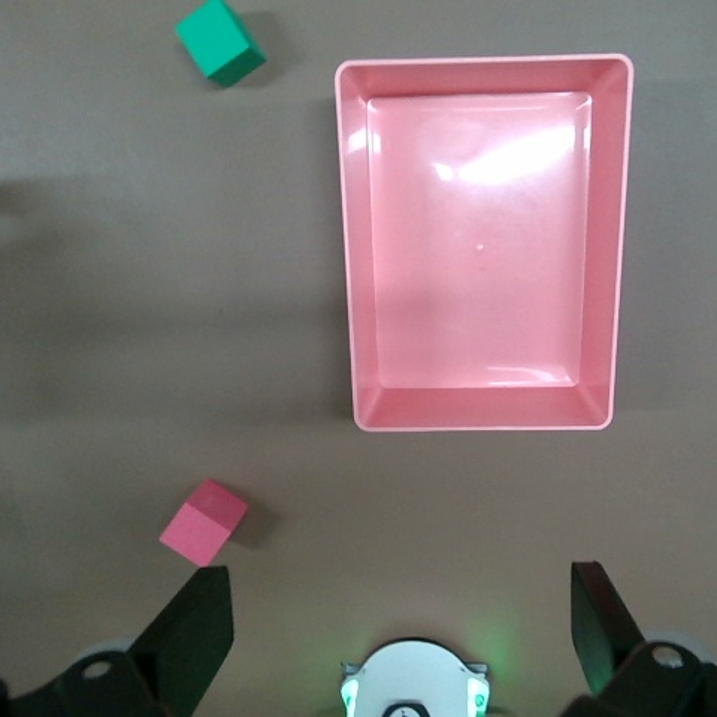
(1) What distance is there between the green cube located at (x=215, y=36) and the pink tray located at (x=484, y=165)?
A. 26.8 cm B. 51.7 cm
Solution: A
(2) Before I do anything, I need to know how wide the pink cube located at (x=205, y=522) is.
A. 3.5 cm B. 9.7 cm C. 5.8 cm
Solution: C
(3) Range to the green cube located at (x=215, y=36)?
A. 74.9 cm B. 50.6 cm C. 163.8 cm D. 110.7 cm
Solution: B
